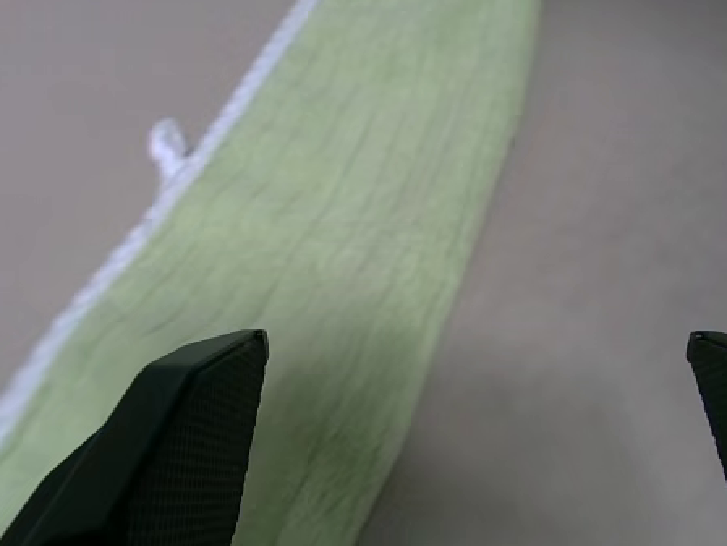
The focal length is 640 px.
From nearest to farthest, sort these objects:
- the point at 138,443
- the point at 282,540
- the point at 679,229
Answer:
the point at 138,443 → the point at 282,540 → the point at 679,229

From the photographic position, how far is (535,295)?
17.8 cm

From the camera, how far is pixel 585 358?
6.39 inches

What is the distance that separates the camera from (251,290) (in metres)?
0.170

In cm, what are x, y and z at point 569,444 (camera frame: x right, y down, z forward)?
(4.9, 4.1, 14.7)

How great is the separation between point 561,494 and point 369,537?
4.4 centimetres

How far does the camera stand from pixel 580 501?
0.453 feet

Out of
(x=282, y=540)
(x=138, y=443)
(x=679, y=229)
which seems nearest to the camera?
(x=138, y=443)

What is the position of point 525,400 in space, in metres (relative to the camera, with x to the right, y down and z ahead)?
(0.041, 0.032, 0.157)

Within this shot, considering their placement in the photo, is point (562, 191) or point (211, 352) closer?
point (211, 352)

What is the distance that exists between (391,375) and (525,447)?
1.45 inches

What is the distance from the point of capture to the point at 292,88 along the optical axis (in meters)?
0.220

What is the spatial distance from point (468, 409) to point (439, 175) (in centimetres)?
7.5

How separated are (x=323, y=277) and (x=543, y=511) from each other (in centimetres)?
8.0

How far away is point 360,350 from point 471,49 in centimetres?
12.6

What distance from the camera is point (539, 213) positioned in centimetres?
19.7

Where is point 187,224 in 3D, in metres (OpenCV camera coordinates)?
(-0.050, -0.014, 0.186)

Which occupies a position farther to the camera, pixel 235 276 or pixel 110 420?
pixel 235 276

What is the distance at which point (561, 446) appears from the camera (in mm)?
147

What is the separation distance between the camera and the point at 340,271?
174mm

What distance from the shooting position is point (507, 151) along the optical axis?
0.211m

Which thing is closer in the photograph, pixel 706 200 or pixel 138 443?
pixel 138 443

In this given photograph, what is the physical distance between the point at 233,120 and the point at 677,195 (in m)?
0.144
